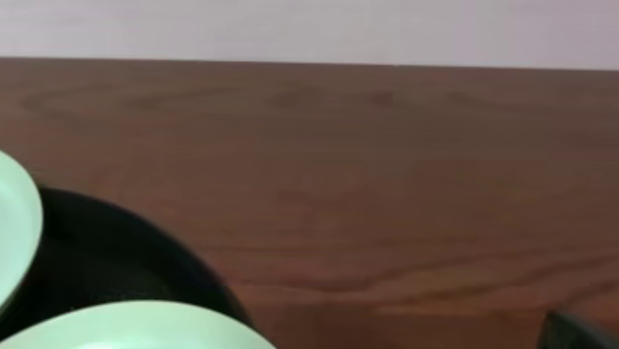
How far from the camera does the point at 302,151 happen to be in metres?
0.44

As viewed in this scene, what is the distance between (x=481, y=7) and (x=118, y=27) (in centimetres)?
37.1

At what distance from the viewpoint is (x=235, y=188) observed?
1.311 ft

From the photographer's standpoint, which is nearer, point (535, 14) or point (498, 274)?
point (498, 274)

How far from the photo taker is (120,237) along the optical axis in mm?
333

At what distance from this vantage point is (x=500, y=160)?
0.45 metres

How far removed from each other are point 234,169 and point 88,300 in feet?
0.50

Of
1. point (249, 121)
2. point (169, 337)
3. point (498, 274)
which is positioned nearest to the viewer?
point (169, 337)

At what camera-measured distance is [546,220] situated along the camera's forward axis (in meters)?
0.39

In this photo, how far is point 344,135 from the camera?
18.38 inches

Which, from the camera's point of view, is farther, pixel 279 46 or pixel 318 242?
pixel 279 46

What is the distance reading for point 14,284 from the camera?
0.897 feet

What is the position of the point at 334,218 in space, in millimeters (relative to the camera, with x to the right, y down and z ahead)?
(15, 28, 378)

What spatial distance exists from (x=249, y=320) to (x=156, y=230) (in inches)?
3.06

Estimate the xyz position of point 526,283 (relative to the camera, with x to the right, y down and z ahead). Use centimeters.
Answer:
(12.2, 6.1, 34.0)

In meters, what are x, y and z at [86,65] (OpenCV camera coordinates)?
(-0.228, -0.111, 0.556)

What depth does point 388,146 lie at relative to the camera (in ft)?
1.49

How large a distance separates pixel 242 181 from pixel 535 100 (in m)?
0.29

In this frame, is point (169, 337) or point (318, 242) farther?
point (318, 242)

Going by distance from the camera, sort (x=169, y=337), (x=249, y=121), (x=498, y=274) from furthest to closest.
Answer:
(x=249, y=121) → (x=498, y=274) → (x=169, y=337)

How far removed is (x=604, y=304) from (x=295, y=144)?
229mm

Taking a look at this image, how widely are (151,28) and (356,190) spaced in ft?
1.01

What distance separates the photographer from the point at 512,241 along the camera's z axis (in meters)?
0.37
